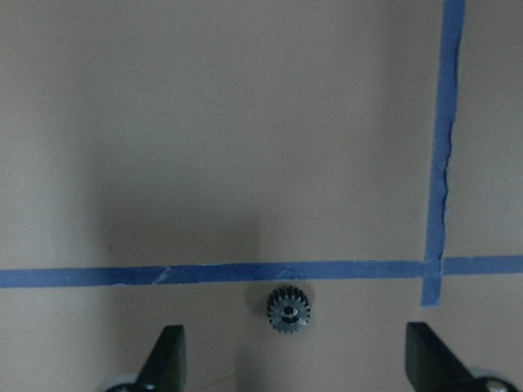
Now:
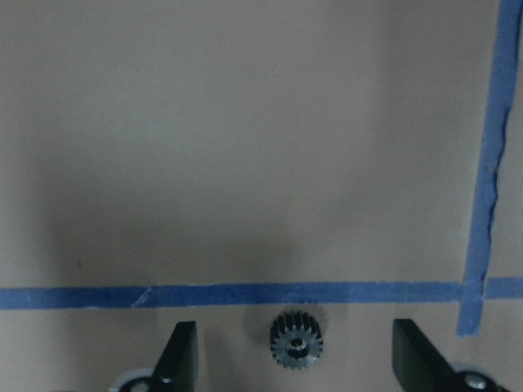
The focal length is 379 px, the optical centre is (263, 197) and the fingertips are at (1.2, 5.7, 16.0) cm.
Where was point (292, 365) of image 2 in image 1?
[285, 329]
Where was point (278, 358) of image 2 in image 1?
[273, 323]
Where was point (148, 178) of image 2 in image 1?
[167, 177]
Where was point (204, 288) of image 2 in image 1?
[213, 267]
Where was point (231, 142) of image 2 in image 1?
[233, 148]
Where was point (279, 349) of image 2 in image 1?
[274, 315]
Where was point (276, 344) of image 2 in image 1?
[272, 311]
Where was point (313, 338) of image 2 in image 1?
[302, 306]
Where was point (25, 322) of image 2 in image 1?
[63, 298]
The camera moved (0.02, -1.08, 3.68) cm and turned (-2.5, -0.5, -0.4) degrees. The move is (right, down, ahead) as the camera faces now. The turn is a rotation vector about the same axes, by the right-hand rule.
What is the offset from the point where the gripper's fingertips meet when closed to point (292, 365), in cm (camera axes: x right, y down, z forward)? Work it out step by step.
Same point in image 1: (285, 329)
Lens distortion: small
Corrected for the turn = (285, 329) rotated by (2.5, 0.5, 0.4) degrees = (287, 311)
Disparity in y = 311 − 365 = -54 px
Pixels from centre = 311 − 197 = 114 px
Depth = (focal length × move down − pixels from centre × move ahead) ÷ disparity = (379 × (-1.08) − 114 × 3.68) ÷ (-54) = (-409.32 − 419.52) ÷ (-54) = -828.84 ÷ (-54) = 15.3 cm
Right of the camera = (x − centre x) × depth ÷ focal length = (292 − 263) × 15.3 ÷ 379 = 1.2 cm
Down from the camera = (y − centre y) × depth ÷ focal length = (365 − 197) × 15.3 ÷ 379 = 6.8 cm
Offset = (right, down, depth) − fingertips = (1.2, 6.8, 15.3) − (1.2, 5.7, 16.0) = (0.0, 1.1, -0.7) cm
Between the fingers? maybe
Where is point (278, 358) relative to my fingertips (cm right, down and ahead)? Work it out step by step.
Same point in image 1: (273, 323)
Lens distortion: small
Corrected for the turn = (273, 323) rotated by (2.5, 0.5, 0.4) degrees = (275, 305)
Disparity in y = 305 − 358 = -53 px
Pixels from centre = 305 − 197 = 108 px
Depth = (focal length × move down − pixels from centre × move ahead) ÷ disparity = (379 × (-1.08) − 108 × 3.68) ÷ (-53) = (-409.32 − 397.44) ÷ (-53) = -806.76 ÷ (-53) = 15.2 cm
Right of the camera = (x − centre x) × depth ÷ focal length = (278 − 263) × 15.2 ÷ 379 = 0.6 cm
Down from the camera = (y − centre y) × depth ÷ focal length = (358 − 197) × 15.2 ÷ 379 = 6.5 cm
Offset = (right, down, depth) − fingertips = (0.6, 6.5, 15.2) − (1.2, 5.7, 16.0) = (-0.6, 0.8, -0.8) cm
Between the fingers? yes
